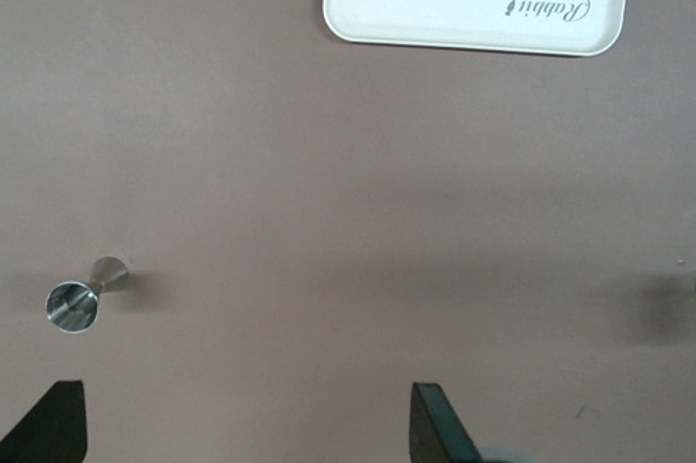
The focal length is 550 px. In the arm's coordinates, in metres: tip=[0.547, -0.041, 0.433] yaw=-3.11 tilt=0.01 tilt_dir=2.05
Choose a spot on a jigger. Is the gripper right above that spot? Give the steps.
Jigger: at (73, 299)
Where the gripper would land: (272, 227)
Gap right in the picture ≈ -0.180 m
Gap up in the picture ≈ -0.049 m
Picture right, in the arm's axes = (cos(yaw), sin(yaw)) = (cos(-3.11), sin(-3.11)) = (-1.000, -0.032)
Picture up, in the arm's axes = (-sin(yaw), cos(yaw)) = (0.032, -1.000)
Move = gap right * picture right + gap up * picture up = -0.180 * (-1.000, -0.032) + (-0.049) * (0.032, -1.000) = (0.178, 0.055) m
Goal = tip + move = (0.547, -0.041) + (0.178, 0.055) = (0.725, 0.014) m
Length of the move = sqrt(0.178^2 + 0.055^2) = 0.186 m
Lined up (within 0.02 m)? 0.186 >= 0.02, so no
